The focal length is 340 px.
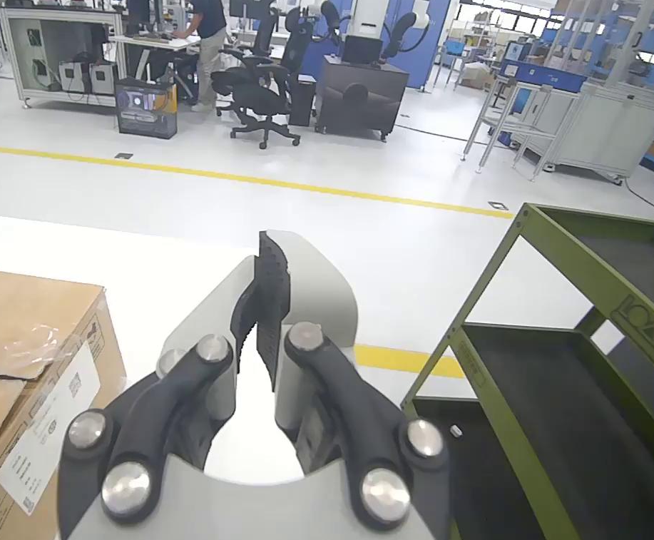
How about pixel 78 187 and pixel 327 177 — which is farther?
pixel 327 177

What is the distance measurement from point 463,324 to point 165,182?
80.41 inches

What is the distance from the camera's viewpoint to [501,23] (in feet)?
20.534

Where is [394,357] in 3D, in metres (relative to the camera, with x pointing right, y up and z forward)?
(0.249, -0.352, 1.434)

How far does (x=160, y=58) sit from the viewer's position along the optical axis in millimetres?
2824

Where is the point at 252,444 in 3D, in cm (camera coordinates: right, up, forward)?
(-9.2, -21.1, 40.3)

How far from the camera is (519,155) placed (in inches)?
152.15

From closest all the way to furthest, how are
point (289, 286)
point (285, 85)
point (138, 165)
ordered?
point (289, 286) < point (138, 165) < point (285, 85)

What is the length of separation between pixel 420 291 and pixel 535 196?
2.134m

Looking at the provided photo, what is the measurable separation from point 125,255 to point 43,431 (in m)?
0.423

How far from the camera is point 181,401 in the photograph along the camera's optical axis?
0.070 meters

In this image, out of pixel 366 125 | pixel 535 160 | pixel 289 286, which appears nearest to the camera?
pixel 289 286

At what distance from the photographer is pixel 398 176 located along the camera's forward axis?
301.6 cm

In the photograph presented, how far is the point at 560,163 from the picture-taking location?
387.3 centimetres

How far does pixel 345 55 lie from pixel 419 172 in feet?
4.876

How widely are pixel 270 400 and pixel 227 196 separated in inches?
76.03

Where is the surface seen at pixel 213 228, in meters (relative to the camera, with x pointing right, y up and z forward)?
(-0.655, 0.224, 1.846)

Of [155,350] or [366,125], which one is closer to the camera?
[155,350]

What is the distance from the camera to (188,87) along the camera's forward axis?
344.2cm

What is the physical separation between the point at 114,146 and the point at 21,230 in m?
2.316

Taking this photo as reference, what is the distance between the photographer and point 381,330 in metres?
1.532

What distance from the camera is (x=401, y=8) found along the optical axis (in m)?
3.444
